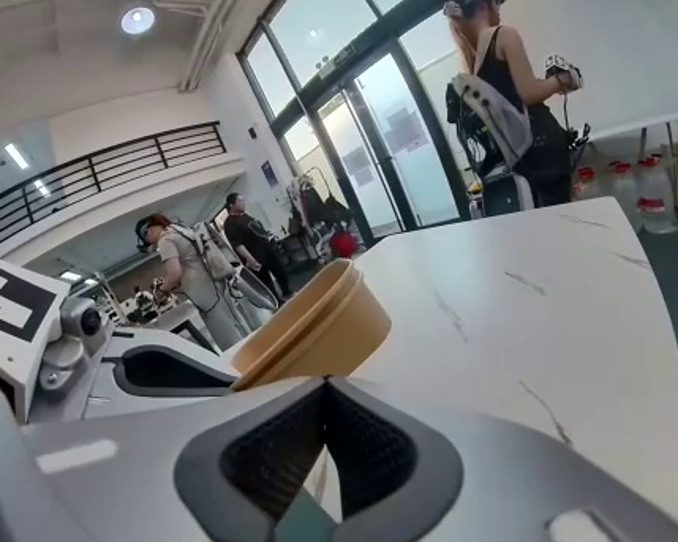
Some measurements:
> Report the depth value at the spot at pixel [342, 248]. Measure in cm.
approximately 363.5cm
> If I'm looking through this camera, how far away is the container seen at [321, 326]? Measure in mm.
approximately 156mm
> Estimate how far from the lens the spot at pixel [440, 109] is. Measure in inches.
approximately 91.5in
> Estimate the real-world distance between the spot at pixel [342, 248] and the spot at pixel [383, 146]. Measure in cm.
approximately 159.7cm
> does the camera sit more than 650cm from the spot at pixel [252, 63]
no
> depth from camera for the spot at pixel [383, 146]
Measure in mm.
approximately 3002mm
